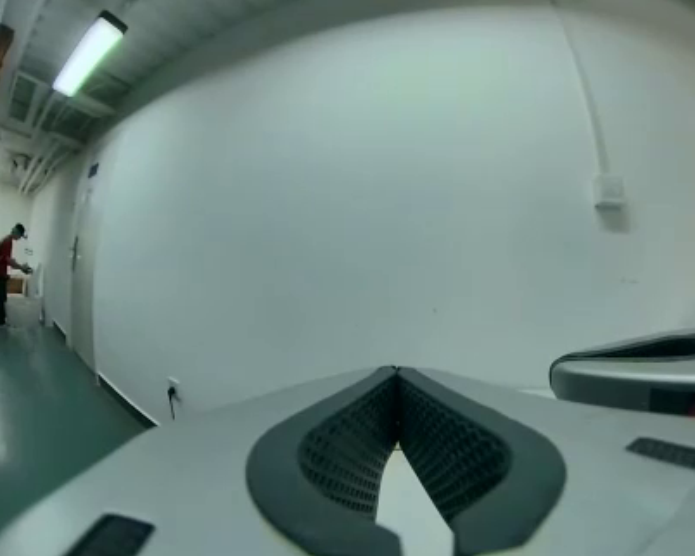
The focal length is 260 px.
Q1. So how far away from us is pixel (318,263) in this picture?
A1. ~87.6 centimeters

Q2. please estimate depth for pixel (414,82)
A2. ~75.1 centimeters

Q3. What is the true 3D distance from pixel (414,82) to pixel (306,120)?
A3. ~44.1 centimeters

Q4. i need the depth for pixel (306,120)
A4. ~92.2 centimeters

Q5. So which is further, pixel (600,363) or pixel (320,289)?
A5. pixel (320,289)

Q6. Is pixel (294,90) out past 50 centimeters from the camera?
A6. yep

